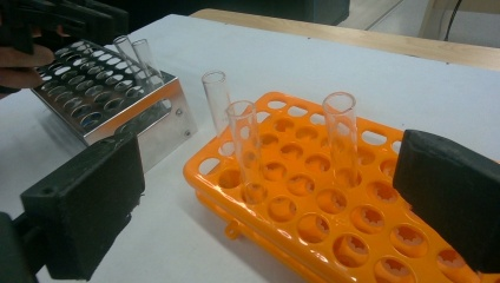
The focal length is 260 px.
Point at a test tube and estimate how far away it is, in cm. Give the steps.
Position in the image: (339, 103)
Opposite edges: (330, 140), (357, 139)
Span in the image = √((357 - 330)² + (140 - 139)²) = 27 px
Actual span ≈ 1.4 cm
Depth = focal length · actual span / span in the image = 260 · 1.4 / 27 = 13.5 cm
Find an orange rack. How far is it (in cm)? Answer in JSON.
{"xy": [348, 236], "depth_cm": 14.5}
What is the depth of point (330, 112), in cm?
12.1
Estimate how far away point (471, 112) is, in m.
0.257
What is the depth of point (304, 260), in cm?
14.2
